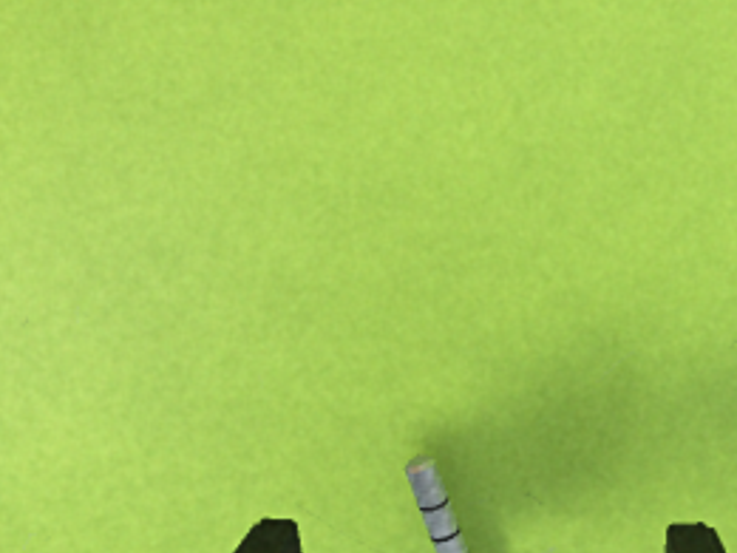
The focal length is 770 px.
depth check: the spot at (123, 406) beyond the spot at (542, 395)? yes
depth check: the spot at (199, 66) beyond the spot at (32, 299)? no
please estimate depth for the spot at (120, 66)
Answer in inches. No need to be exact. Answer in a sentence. The depth is 6 in.
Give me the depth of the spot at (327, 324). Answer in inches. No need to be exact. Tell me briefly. Roughly 6 in from the viewpoint.
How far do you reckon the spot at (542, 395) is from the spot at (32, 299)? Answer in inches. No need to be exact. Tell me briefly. Somewhere around 5 in.
